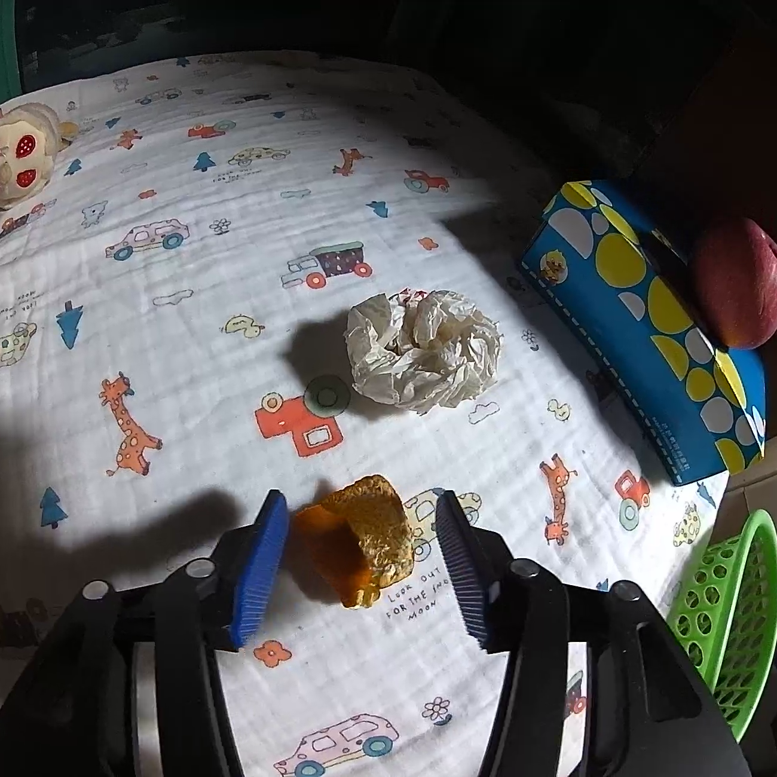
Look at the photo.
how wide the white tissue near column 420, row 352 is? Somewhere near 6.2 cm.
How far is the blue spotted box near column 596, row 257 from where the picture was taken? The depth is 18.1 cm.
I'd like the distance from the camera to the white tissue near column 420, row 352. Depth: 14.5 cm.
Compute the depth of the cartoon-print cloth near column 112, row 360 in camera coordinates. Estimated at 15.2 cm.
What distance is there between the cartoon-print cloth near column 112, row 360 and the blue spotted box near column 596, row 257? roughly 28.0 cm
